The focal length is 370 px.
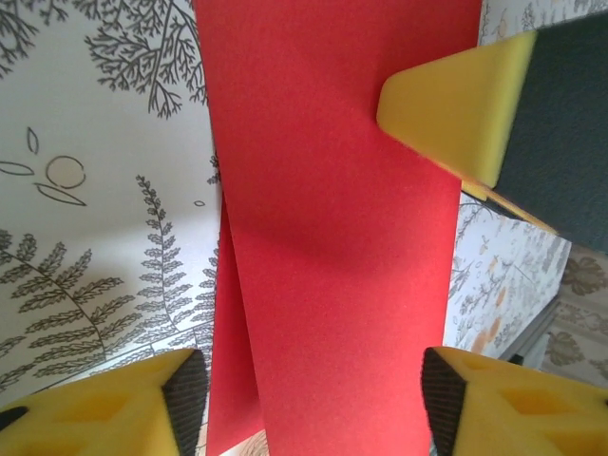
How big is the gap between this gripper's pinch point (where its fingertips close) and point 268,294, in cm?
3.8

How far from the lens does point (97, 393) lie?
0.230ft

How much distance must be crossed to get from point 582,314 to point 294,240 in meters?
0.683

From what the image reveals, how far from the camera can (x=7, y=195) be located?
74 mm

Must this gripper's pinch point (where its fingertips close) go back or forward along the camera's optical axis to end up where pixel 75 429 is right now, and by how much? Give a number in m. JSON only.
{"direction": "back", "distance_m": 0.036}

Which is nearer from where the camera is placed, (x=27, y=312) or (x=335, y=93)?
(x=27, y=312)

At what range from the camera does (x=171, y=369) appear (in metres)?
0.078

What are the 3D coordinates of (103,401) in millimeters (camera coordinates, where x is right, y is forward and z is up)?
(-39, 71, -33)

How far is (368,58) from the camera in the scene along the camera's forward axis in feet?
0.385

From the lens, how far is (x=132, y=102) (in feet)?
0.282

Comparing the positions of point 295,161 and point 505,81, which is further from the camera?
point 295,161

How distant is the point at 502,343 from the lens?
1.379ft

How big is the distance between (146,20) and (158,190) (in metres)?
0.040

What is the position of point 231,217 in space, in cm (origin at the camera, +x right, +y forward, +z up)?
(-2.3, 11.2, 0.4)

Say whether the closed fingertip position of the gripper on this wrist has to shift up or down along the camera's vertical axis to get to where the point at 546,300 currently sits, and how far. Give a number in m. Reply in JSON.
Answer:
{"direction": "down", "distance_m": 0.074}

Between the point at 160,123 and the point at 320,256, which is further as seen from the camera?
the point at 320,256

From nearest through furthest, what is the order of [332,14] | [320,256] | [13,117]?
1. [13,117]
2. [332,14]
3. [320,256]

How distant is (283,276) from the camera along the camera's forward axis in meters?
0.128

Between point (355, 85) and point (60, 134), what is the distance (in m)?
0.083

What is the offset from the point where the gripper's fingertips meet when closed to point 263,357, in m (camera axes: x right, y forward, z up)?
(-0.018, 0.040, -0.012)

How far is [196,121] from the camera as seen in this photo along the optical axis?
98 millimetres

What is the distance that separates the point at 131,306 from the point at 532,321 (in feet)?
1.854

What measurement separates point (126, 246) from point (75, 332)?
0.94 inches

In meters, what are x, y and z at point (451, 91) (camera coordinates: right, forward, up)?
(0.037, 0.093, 0.035)

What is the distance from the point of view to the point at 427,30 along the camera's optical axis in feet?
0.411

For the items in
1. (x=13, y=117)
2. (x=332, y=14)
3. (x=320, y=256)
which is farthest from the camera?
(x=320, y=256)
